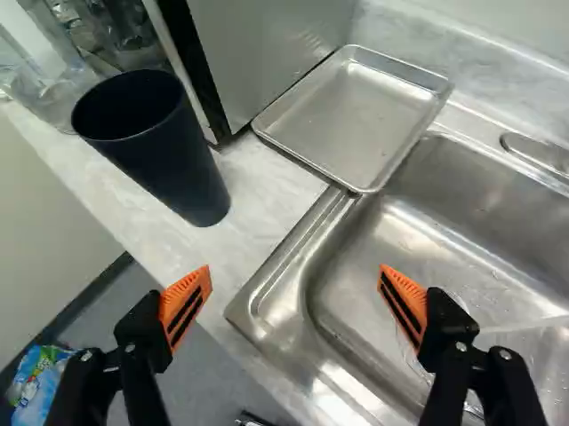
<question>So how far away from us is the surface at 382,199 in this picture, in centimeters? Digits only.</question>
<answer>50.1</answer>
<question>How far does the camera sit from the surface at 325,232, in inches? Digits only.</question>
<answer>12.0</answer>
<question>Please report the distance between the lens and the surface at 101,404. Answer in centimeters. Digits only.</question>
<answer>9.5</answer>
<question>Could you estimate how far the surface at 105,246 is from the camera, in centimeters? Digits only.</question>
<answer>93.8</answer>
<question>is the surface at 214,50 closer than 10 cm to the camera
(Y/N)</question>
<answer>N</answer>
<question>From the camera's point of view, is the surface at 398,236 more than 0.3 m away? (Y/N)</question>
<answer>Y</answer>
